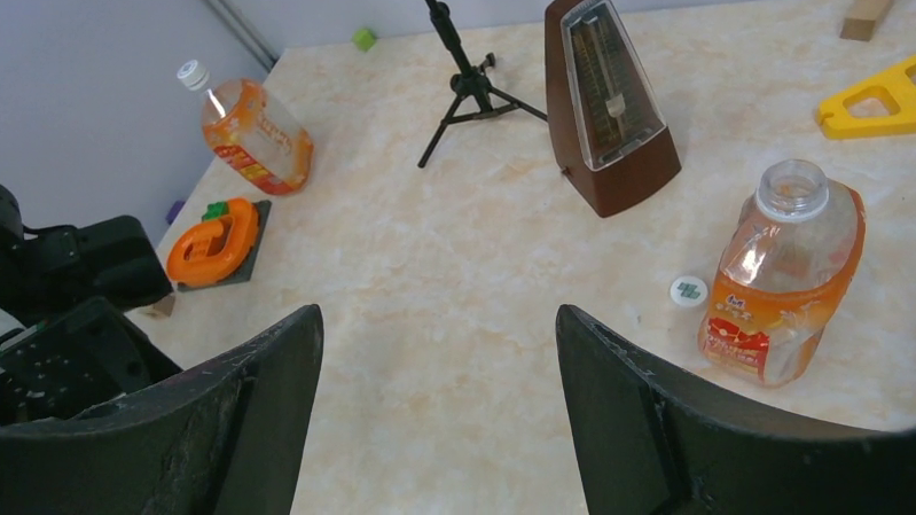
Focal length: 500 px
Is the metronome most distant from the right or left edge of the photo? left
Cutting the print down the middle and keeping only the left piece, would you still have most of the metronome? no
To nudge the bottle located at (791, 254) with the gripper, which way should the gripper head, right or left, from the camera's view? right
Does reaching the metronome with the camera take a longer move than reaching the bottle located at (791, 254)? yes
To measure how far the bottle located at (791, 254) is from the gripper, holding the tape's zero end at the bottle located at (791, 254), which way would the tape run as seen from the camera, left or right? left
